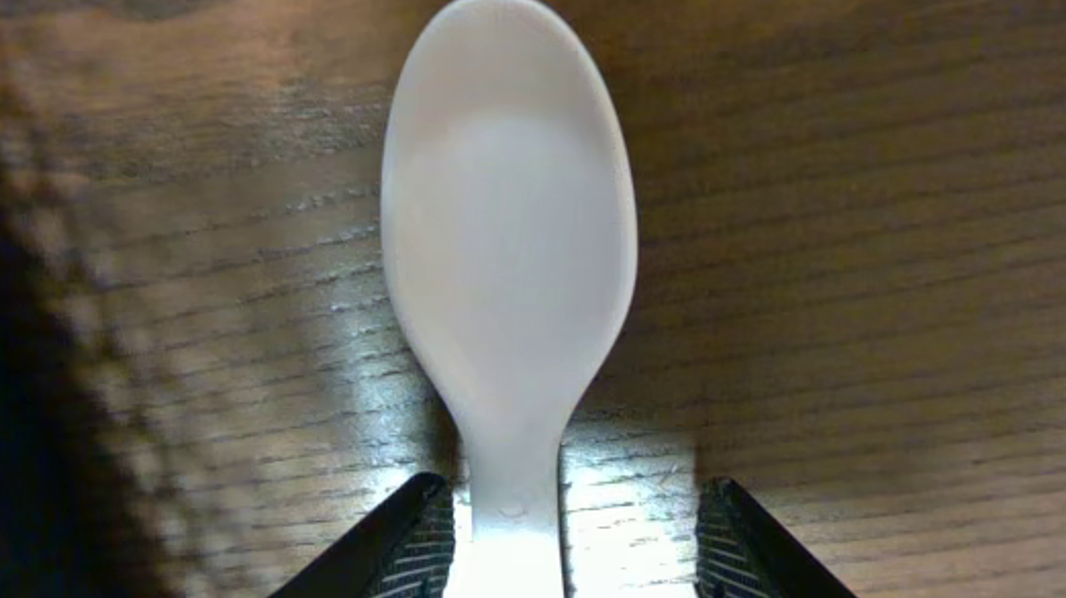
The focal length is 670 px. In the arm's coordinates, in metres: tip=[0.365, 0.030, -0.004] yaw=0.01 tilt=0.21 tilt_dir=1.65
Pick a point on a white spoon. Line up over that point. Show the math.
White spoon: pixel (507, 178)
Spot straight below the gripper: (571, 496)
Error right in the image: about -0.009 m
Error up in the image: about 0.049 m
Image right, in the arm's axes = (cos(yaw), sin(yaw)) = (cos(0.01), sin(0.01)) = (1.000, 0.010)
Image up, in the arm's axes = (-sin(yaw), cos(yaw)) = (-0.010, 1.000)
Move = error right * image right + error up * image up = -0.009 * (1.000, 0.010) + 0.049 * (-0.010, 1.000) = (-0.009, 0.049) m
New position = tip + move = (0.365, 0.030) + (-0.009, 0.049) = (0.356, 0.079) m
Distance to move = sqrt((-0.009)^2 + 0.049^2) = 0.050 m
Lined up already (within 0.02 m)? 0.050 >= 0.02, so no
